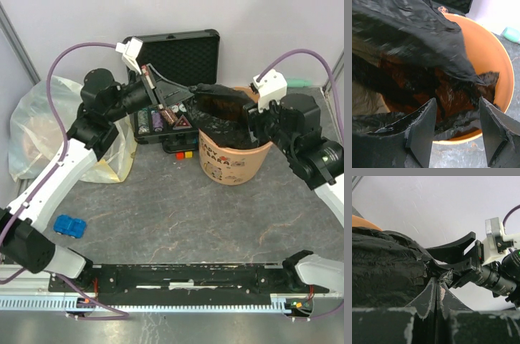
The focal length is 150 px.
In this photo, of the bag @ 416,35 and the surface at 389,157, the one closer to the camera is the surface at 389,157.
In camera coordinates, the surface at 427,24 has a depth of 160mm.
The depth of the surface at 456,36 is 173mm.
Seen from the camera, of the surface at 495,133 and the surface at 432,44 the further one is the surface at 432,44.
